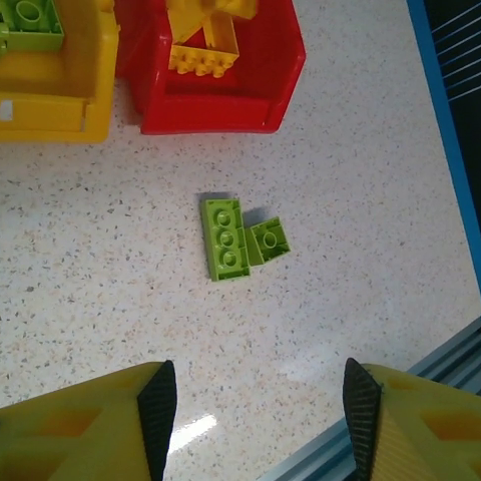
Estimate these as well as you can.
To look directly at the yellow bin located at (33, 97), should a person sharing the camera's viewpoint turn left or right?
Left
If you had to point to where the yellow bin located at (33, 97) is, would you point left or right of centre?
Left
